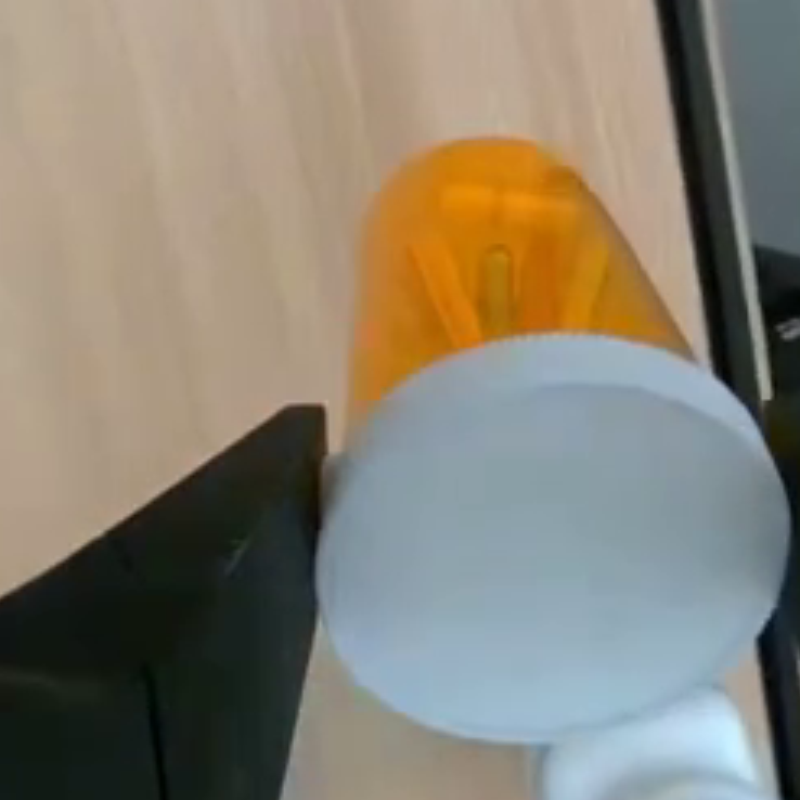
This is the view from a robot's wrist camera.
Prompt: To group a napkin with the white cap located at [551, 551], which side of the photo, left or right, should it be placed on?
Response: Right.

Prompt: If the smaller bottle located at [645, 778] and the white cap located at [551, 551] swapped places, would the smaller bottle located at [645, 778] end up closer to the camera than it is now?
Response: Yes.

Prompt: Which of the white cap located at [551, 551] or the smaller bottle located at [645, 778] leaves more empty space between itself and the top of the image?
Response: The smaller bottle.

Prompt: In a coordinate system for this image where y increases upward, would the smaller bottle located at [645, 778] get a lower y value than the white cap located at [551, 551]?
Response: Yes.

